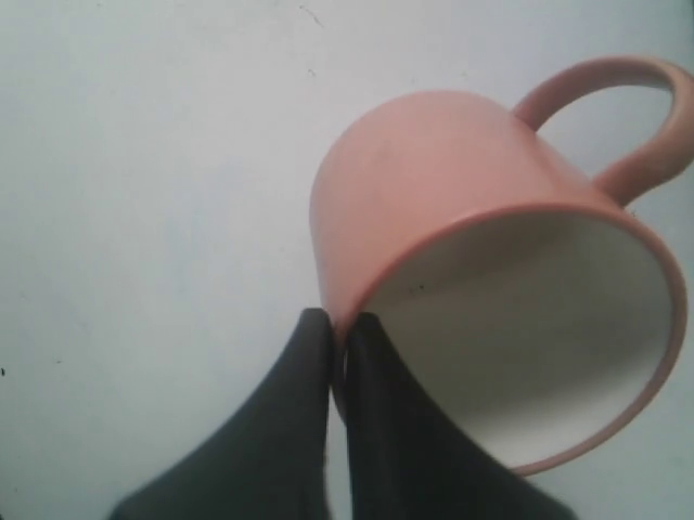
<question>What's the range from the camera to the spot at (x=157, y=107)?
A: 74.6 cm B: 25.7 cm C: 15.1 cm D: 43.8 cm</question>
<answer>B: 25.7 cm</answer>
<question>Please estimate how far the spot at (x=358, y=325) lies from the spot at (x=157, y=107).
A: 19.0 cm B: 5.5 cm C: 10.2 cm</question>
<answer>A: 19.0 cm</answer>
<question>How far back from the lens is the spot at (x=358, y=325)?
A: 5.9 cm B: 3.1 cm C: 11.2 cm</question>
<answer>C: 11.2 cm</answer>
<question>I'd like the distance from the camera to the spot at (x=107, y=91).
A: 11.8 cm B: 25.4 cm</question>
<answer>B: 25.4 cm</answer>
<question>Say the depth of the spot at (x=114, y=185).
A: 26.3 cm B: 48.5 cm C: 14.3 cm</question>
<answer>A: 26.3 cm</answer>
